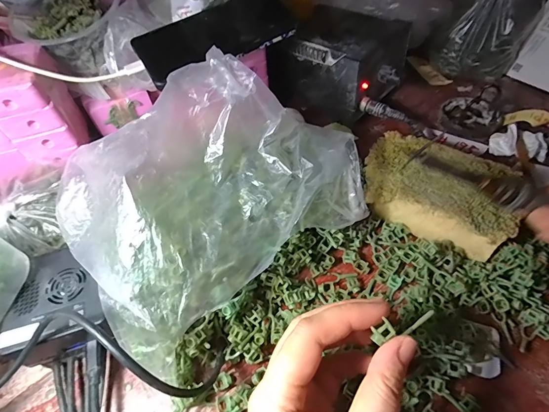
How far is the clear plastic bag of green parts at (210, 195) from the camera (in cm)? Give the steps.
Edge pixels: (118, 343), (354, 136)
Physical span: about 25.3 cm
Span in pixels = sqrt((354 - 118)^2 + (343 - 136)^2) = 314 px
Focal length: about 330 px
Depth = focal length * physical span / span in pixels = 330 * 25.3 / 314 = 26.6 cm
